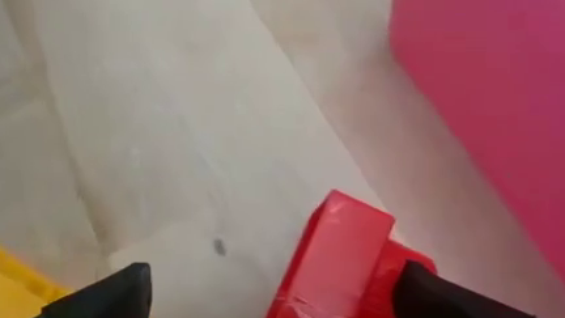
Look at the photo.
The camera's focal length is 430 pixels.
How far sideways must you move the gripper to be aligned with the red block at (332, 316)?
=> Looks like 0.5 inches to the right.
